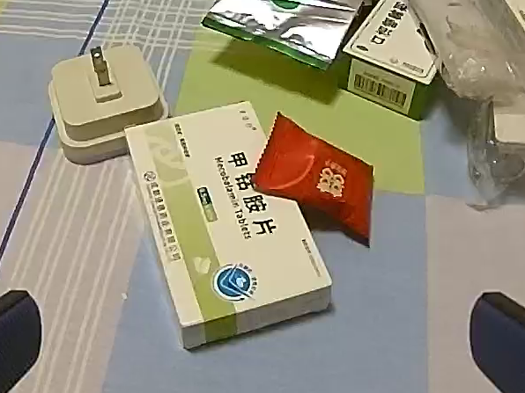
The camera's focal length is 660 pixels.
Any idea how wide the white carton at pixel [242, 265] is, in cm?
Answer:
I'd estimate 6.8 centimetres.
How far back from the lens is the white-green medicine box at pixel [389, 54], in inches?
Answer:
Depth: 15.0 inches.
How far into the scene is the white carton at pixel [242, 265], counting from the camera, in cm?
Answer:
Roughly 29.2 centimetres from the viewpoint.
